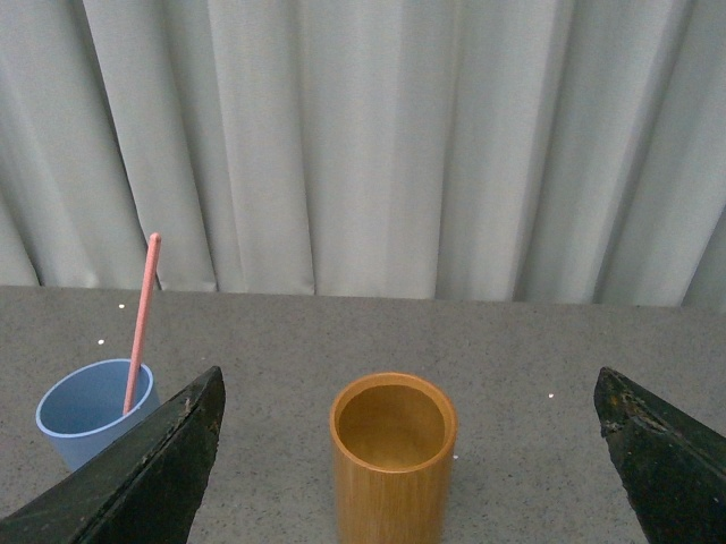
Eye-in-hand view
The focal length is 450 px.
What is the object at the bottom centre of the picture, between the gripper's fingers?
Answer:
It is an empty orange-brown cup.
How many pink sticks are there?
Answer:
There is one pink stick.
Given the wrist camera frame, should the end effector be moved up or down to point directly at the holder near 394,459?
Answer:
down
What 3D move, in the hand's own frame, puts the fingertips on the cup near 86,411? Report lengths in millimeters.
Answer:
left: 238, down: 212, forward: 188
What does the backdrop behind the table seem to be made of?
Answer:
It seems to be made of fabric, hanging in folds like a curtain.
